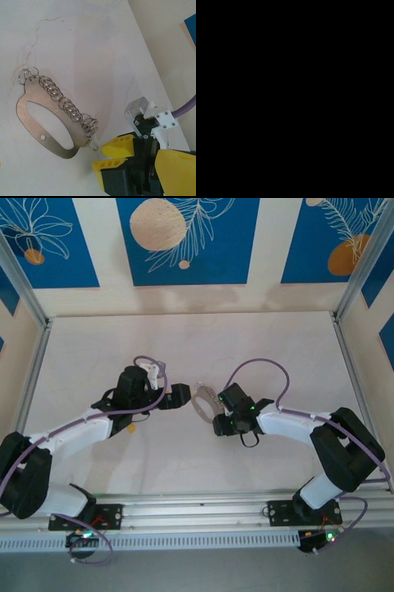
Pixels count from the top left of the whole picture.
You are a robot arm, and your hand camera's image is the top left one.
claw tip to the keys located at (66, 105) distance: 18.3 cm
